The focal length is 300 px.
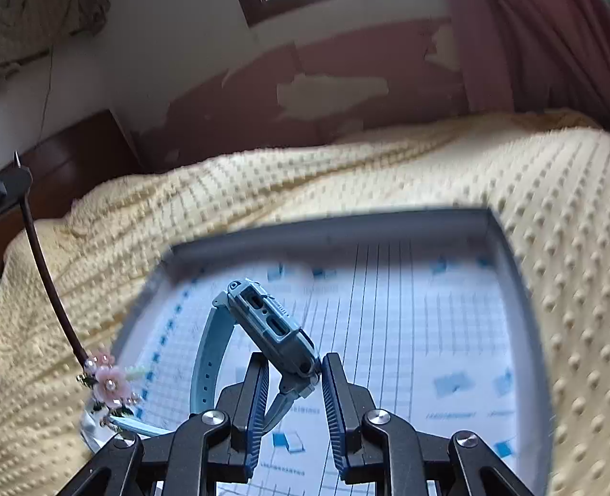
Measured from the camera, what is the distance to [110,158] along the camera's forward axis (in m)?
1.159

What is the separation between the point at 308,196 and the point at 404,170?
178mm

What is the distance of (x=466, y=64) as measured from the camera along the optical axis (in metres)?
0.607

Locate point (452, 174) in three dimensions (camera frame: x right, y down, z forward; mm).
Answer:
(182, -96, 325)

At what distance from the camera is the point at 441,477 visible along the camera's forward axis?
5.5 cm

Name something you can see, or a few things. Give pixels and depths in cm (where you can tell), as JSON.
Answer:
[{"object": "dark hair stick", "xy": [49, 282]}, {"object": "blue watch", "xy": [268, 323], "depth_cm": 11.5}]

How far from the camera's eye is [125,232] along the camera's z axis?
48.0cm

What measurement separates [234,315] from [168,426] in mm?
154

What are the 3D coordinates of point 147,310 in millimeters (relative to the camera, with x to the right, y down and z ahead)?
(-175, 66, 290)

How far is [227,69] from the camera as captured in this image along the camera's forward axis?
0.929 m

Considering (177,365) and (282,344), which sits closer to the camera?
(282,344)

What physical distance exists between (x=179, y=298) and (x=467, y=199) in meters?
0.318

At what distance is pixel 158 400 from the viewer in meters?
0.214

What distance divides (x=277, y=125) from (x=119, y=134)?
0.857 m

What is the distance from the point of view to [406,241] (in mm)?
248

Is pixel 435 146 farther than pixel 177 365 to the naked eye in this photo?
Yes

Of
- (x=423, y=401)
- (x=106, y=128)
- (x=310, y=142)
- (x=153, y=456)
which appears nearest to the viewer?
(x=153, y=456)

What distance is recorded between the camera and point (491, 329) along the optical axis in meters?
0.173
